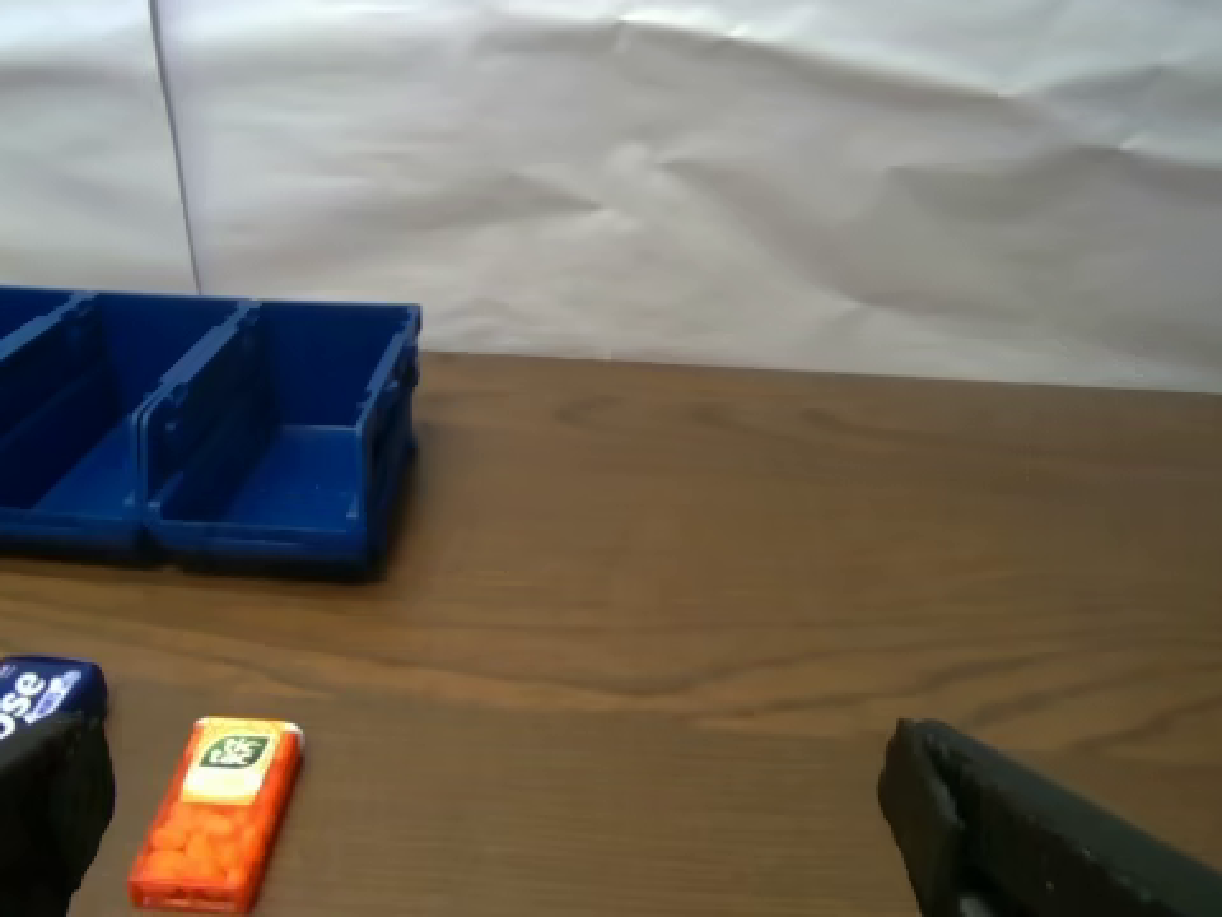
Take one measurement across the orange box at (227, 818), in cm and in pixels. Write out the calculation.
Physical span ≈ 3.8 cm
Edges: (167, 798), (273, 834)
Span in pixels = √((273 − 167)² + (834 − 798)²) = 112 px
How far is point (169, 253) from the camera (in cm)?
59.8
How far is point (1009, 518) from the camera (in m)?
0.448
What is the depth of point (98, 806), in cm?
9.5
